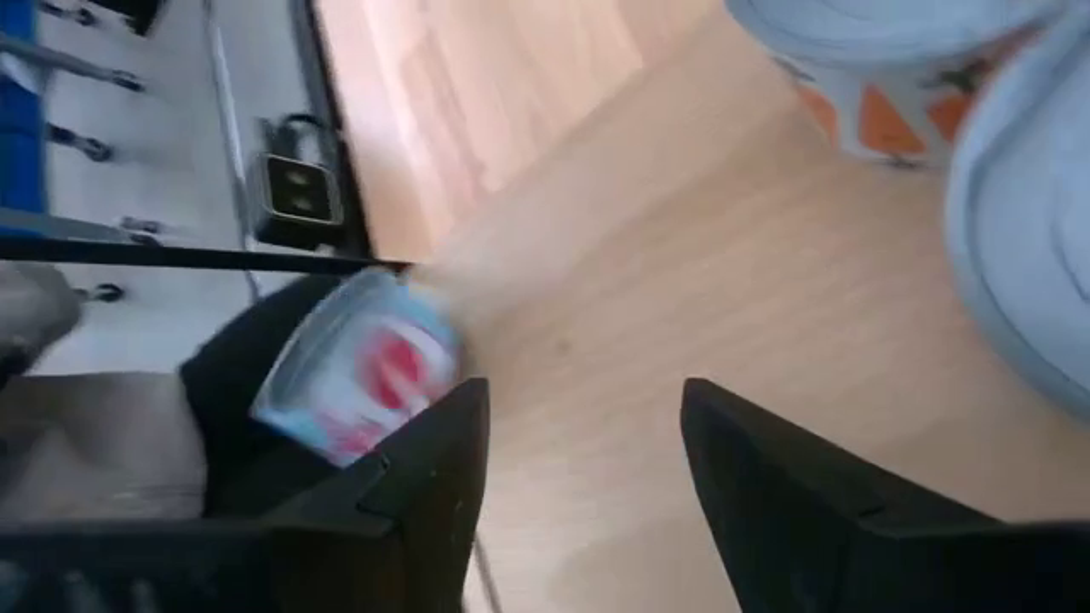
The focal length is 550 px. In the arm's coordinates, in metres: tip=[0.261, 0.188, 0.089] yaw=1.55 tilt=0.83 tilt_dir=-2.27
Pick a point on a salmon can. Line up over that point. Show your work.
Salmon can: pixel (365, 368)
Where the gripper would land: (710, 390)
Offset right in the picture ≈ -0.111 m
Offset up in the picture ≈ 0.006 m
Picture right, in the arm's axes = (cos(yaw), sin(yaw)) = (cos(1.55), sin(1.55)) = (0.021, 1.000)
Picture up, in the arm's axes = (-sin(yaw), cos(yaw)) = (-1.000, 0.021)
Move = offset right × picture right + offset up × picture up = -0.111 × (0.021, 1.000) + 0.006 × (-1.000, 0.021) = (-0.008, -0.111) m
Goal = tip + move = (0.261, 0.188) + (-0.008, -0.111) = (0.253, 0.077) m
Length of the move = √((-0.008)² + (-0.111)²) = 0.111 m
Lined up before the move (within 0.02 m)? 0.111 ≥ 0.02, so no
